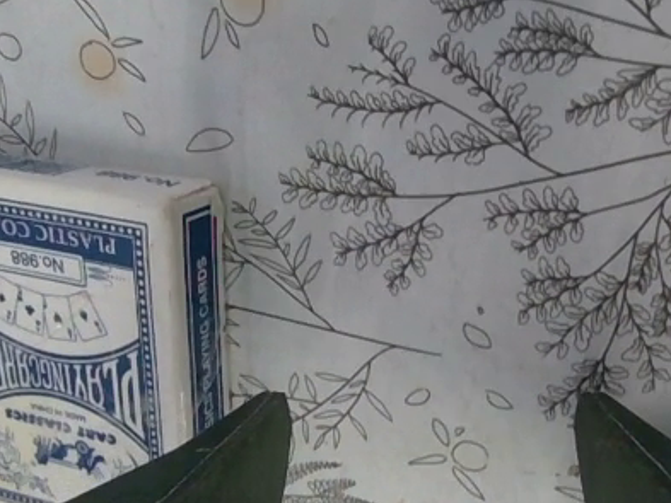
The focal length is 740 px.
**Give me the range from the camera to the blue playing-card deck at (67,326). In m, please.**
I'd estimate 0.166 meters.

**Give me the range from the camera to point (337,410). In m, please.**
I'd estimate 0.169 meters.

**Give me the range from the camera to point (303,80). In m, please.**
I'd estimate 0.149 meters.

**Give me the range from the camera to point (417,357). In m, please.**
I'd estimate 0.157 meters.

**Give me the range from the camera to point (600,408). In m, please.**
I'd estimate 0.125 meters.

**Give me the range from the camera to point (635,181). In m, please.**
I'd estimate 0.128 meters.

